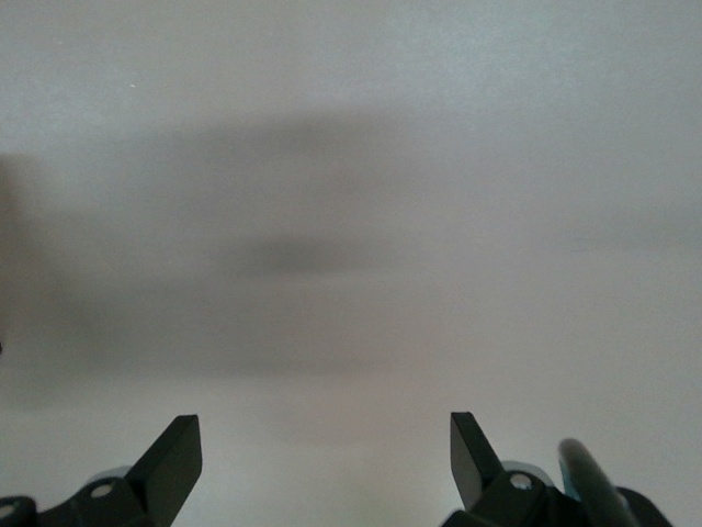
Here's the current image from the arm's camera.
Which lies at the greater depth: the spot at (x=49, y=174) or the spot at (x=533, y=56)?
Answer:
The spot at (x=49, y=174)
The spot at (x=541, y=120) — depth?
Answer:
35.4 cm
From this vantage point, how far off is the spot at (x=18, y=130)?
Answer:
39.8 cm
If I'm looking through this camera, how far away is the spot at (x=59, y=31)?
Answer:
36.3 cm
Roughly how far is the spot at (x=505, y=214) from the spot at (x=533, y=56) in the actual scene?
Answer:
13.1 cm
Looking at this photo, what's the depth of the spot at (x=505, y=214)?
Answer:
38.5 cm
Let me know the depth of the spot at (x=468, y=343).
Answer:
43.6 cm
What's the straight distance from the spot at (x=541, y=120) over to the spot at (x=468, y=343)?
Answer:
22.1 cm
